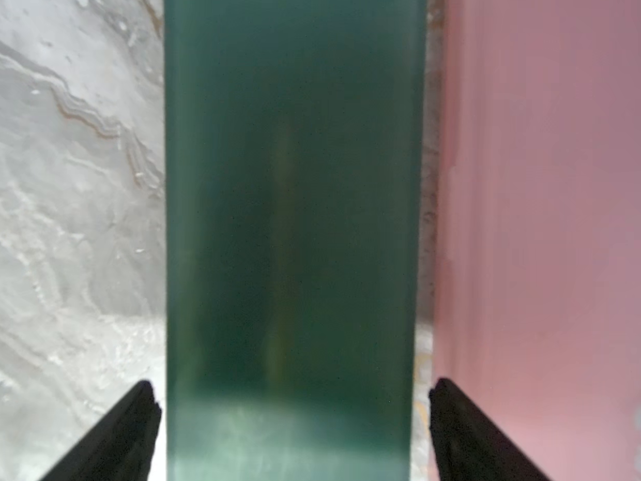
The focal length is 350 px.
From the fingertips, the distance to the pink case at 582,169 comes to 4 inches.
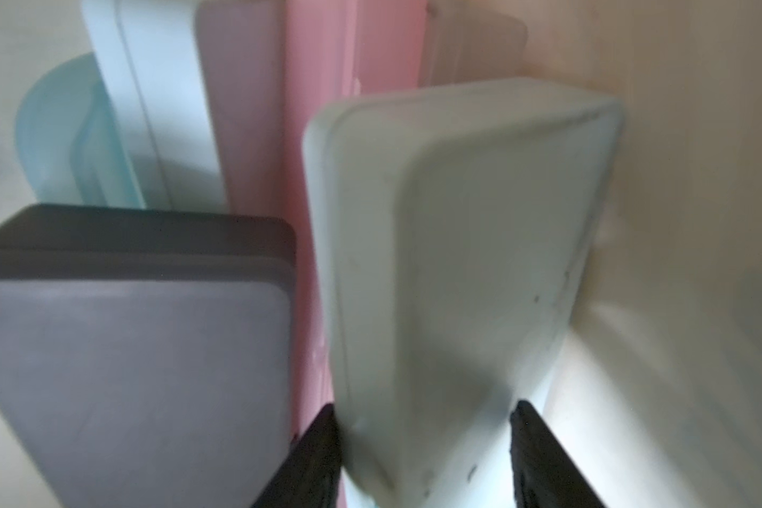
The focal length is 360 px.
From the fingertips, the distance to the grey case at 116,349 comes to 3 inches.
